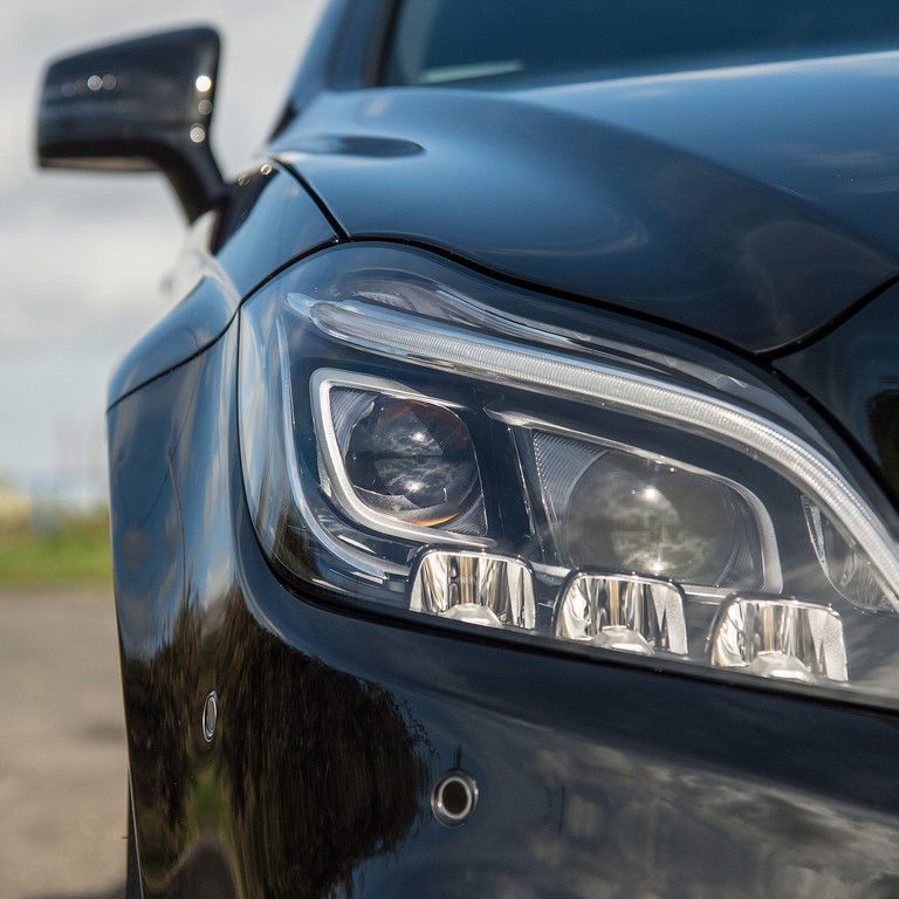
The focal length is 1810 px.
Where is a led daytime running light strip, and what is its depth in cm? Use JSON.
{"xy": [661, 409], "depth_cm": 98.6}
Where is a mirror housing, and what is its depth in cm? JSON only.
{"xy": [138, 111], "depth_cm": 172.5}
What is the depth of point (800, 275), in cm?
101.3
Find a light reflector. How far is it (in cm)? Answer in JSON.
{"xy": [623, 612], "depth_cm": 95.1}
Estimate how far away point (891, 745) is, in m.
0.900
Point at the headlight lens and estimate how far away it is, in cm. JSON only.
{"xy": [575, 491], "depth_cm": 98.9}
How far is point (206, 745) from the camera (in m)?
0.994
